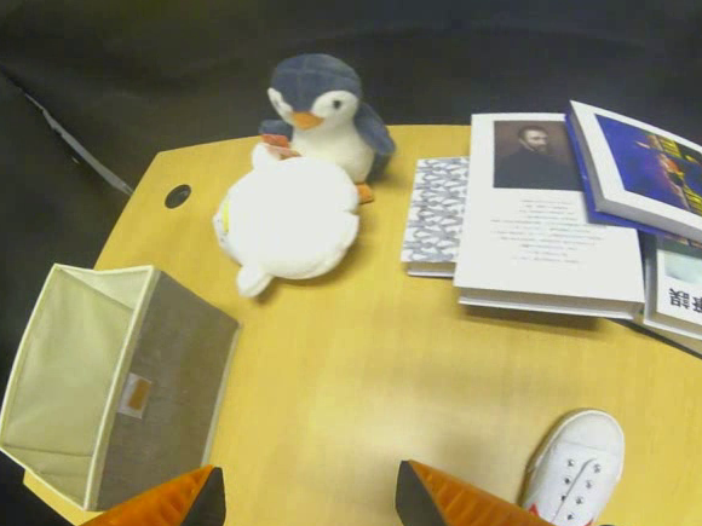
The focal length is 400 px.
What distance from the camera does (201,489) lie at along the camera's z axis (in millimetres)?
107

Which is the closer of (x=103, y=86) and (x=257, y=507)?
(x=257, y=507)

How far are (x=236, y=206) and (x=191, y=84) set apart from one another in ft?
1.285

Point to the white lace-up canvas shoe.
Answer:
(575, 469)

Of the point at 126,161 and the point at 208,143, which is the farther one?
the point at 126,161

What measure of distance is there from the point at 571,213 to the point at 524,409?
0.215 meters

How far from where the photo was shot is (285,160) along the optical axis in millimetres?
445

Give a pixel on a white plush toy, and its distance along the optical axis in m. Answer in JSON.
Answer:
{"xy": [287, 223], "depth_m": 0.406}

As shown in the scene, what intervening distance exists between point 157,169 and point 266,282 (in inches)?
19.62

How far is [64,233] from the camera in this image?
87.4 centimetres

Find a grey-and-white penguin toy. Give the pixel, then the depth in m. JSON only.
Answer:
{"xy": [320, 120], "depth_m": 0.397}

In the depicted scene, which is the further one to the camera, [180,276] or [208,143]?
[208,143]

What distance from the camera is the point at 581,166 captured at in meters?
0.322

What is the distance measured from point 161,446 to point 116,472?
2.56 inches

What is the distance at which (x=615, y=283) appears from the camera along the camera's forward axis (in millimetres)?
272

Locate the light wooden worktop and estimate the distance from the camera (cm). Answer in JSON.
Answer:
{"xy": [357, 397], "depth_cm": 38.8}

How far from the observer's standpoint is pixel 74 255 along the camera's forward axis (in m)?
0.911

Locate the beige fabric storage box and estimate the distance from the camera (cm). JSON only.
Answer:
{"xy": [115, 385], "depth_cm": 26.2}

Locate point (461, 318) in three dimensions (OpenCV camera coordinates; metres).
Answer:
(0.118, 0.064, 0.404)

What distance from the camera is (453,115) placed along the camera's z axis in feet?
1.846

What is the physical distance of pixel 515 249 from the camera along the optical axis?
0.327m

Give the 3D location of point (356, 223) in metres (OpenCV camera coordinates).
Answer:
(0.006, -0.048, 0.416)
